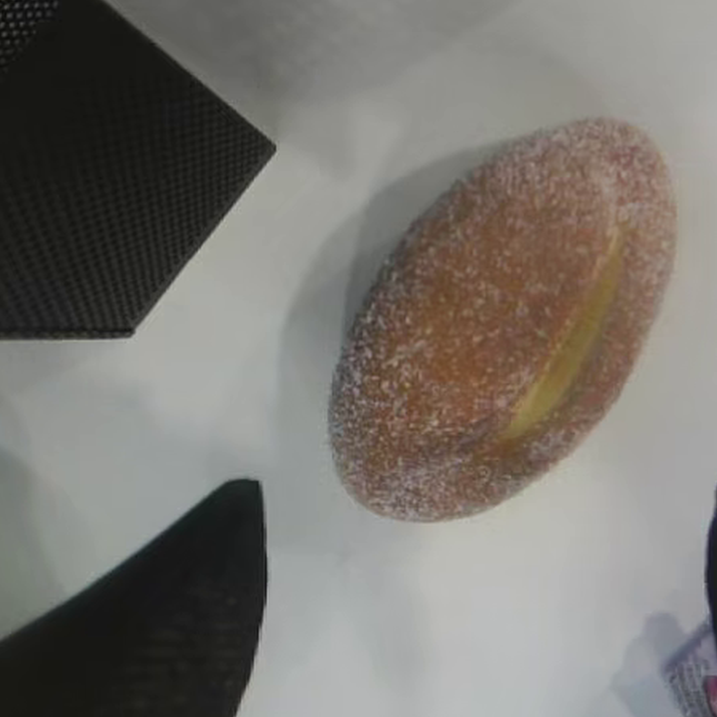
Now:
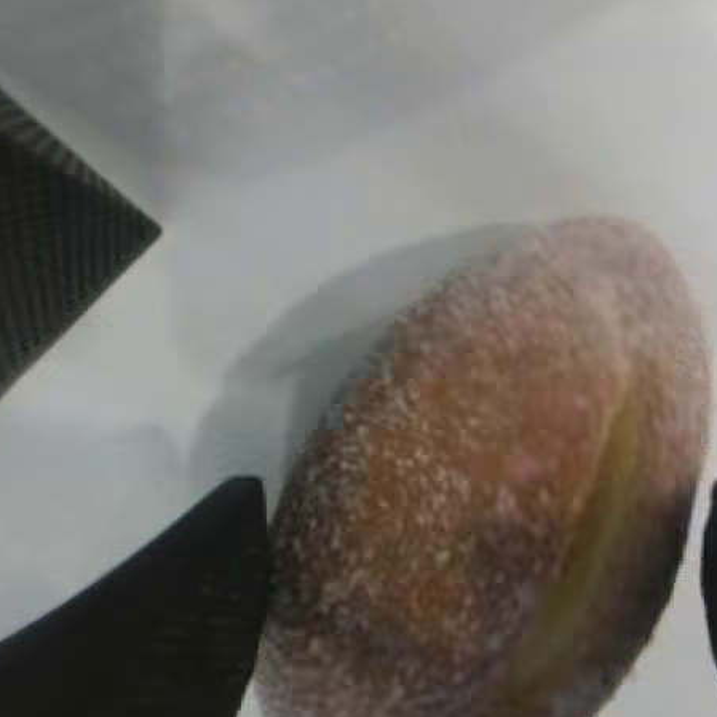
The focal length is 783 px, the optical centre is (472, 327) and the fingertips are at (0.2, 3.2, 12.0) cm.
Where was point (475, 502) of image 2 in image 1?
[502, 306]
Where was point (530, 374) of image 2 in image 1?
[548, 225]
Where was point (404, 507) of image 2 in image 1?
[456, 303]
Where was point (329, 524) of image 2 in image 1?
[405, 308]
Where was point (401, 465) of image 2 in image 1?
[456, 275]
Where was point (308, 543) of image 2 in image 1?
[389, 320]
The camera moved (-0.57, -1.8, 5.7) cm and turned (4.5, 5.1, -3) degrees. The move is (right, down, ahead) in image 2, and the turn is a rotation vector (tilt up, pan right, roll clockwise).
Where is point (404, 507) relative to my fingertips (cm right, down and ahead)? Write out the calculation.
In image 1: (456, 303)
Lens distortion: small
Corrected for the turn = (456, 303) rotated by (-4.5, -5.1, 3) degrees = (386, 362)
Parallax in y = 362 - 507 = -145 px
Pixels from centre = 362 - 327 = 35 px
Depth = (focal length · move down - pixels from centre · move ahead) / parallax = (783 · (-1.8) - 35 · 5.7) / (-145) = (-1409.4 - 199.5) / (-145) = -1608.9 / (-145) = 11.1 cm
Right of the camera = (x - centre x) · depth / focal length = (404 - 472) · 11.1 / 783 = -1.0 cm
Down from the camera = (y - centre y) · depth / focal length = (507 - 327) · 11.1 / 783 = 2.6 cm
Offset = (right, down, depth) - fingertips = (-1.0, 2.6, 11.1) - (0.2, 3.2, 12.0) = (-1.2, -0.6, -0.9) cm
If I closed now, would that point be between the fingertips? yes
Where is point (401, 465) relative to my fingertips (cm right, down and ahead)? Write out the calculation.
In image 1: (456, 275)
Lens distortion: small
Corrected for the turn = (456, 275) rotated by (-4.5, -5.1, 3) degrees = (387, 334)
Parallax in y = 334 - 465 = -131 px
Pixels from centre = 334 - 327 = 7 px
Depth = (focal length · move down - pixels from centre · move ahead) / parallax = (783 · (-1.8) - 7 · 5.7) / (-131) = (-1409.4 - 39.9) / (-131) = -1449.3 / (-131) = 11.1 cm
Right of the camera = (x - centre x) · depth / focal length = (401 - 472) · 11.1 / 783 = -1.0 cm
Down from the camera = (y - centre y) · depth / focal length = (465 - 327) · 11.1 / 783 = 2.0 cm
Offset = (right, down, depth) - fingertips = (-1.0, 2.0, 11.1) - (0.2, 3.2, 12.0) = (-1.2, -1.2, -0.9) cm
If I closed now, would that point be between the fingertips? maybe
